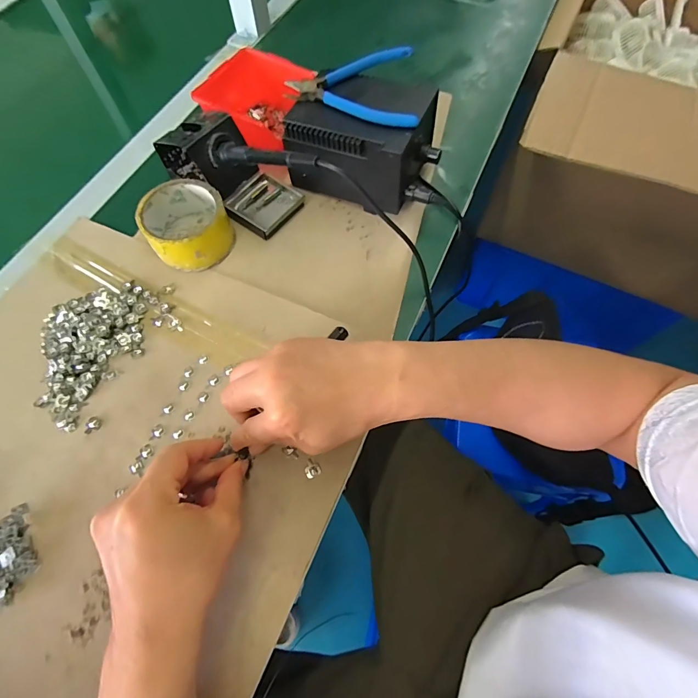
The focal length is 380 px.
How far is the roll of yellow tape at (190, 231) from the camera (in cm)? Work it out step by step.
Edges: (136, 225), (231, 225)
Real size ≈ 10.2 cm
Size in the image = 231 - 136 = 95 px
Depth = focal length · real size / size in the image = 380 · 10.2 / 95 = 40.8 cm
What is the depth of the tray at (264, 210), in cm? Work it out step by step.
Edges: (248, 229), (292, 187)
Real size ≈ 7.1 cm
Size in the image = √((292 - 248)² + (229 - 187)²) = 61 px
Depth = focal length · real size / size in the image = 380 · 7.1 / 61 = 44.2 cm
